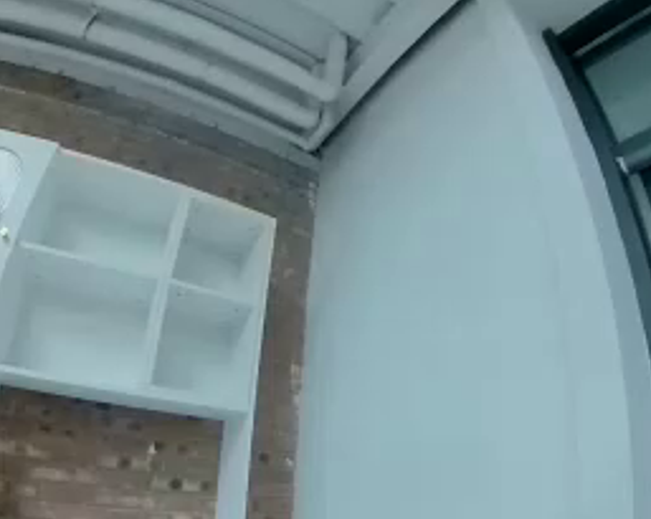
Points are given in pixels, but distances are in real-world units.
A straight line from pixel (512,348) to pixel (343,505) would be 70.5 cm long.
The z-distance from the camera to pixel (512,348) is 77.9 cm.
The distance from the camera to pixel (343,505) comes out to 100.4 cm.
Relative to the camera, pixel (553,117) sits at a depth of 88.1 cm.
In the comparison between pixel (381,411) and pixel (348,178), the closer to the camera is pixel (381,411).
Looking through the camera, pixel (381,489) is about 91.3 cm away.
The distance from the camera to pixel (216,505) comes out to 108.9 cm.
